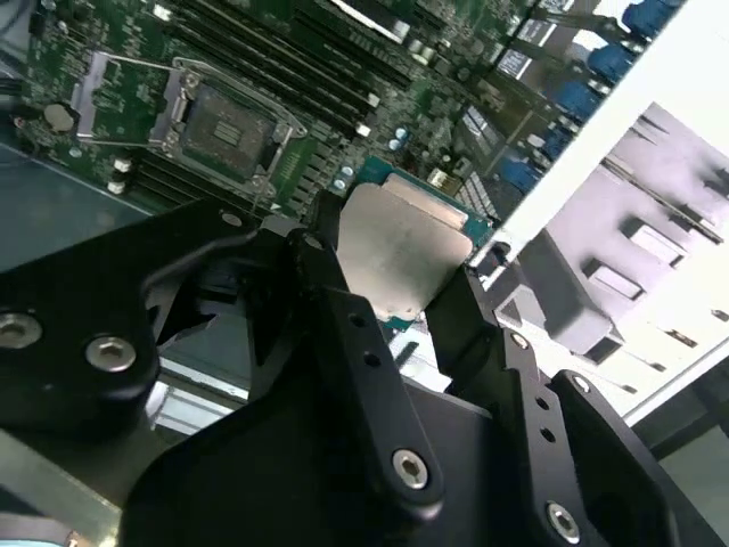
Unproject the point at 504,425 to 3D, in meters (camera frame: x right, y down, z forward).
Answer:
(0.028, 0.030, 0.088)

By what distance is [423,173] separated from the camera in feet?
1.137

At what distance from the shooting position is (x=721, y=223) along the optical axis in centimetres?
38.1

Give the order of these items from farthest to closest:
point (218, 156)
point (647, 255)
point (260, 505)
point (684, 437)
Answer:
1. point (684, 437)
2. point (647, 255)
3. point (218, 156)
4. point (260, 505)

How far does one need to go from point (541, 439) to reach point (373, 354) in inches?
1.37

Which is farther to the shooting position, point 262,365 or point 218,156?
point 218,156

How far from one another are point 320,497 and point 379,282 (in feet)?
0.302

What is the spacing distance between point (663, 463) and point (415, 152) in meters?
2.066

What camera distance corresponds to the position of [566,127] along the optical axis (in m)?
0.215

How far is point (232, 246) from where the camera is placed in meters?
0.098

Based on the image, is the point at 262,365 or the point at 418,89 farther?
the point at 418,89

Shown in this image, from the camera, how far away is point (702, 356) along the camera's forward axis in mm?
470

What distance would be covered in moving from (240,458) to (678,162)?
1.353ft

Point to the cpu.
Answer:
(399, 252)

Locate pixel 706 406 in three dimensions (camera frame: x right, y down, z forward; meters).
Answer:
(1.130, 0.444, 1.464)

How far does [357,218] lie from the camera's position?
13.6 centimetres

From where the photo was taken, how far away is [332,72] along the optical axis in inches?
12.34

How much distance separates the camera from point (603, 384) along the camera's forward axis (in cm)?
49.4
